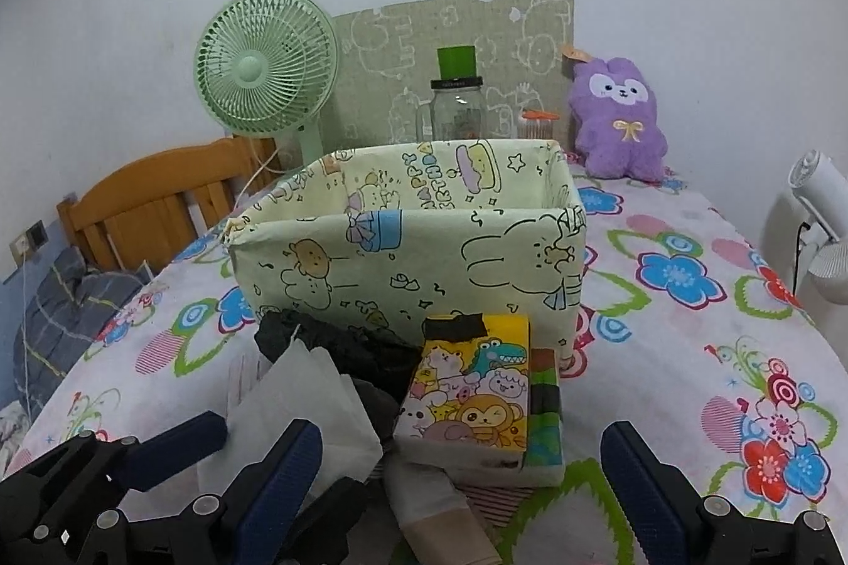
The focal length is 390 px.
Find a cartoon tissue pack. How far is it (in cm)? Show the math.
Pixel: (465, 409)
Edges: (410, 390), (529, 393)
Size in the image = sqrt((529 - 410)**2 + (393 - 390)**2) = 119 px
True size ~ 4.8 cm
Depth = focal length * true size / size in the image = 390 * 4.8 / 119 = 15.7 cm
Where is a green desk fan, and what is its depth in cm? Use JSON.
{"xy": [267, 56], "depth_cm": 34.4}
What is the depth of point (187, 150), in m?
0.611
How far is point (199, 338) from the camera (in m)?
0.273
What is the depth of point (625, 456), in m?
0.094
